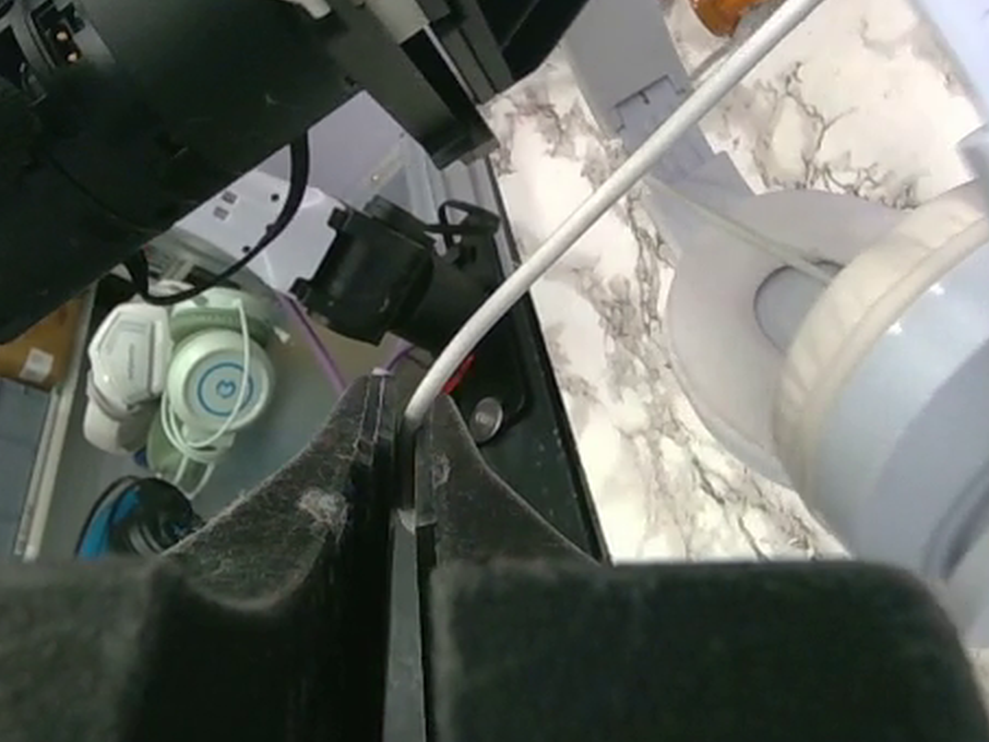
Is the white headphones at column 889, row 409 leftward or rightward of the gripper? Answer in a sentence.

In the photo, the white headphones at column 889, row 409 is found to the right of the gripper.

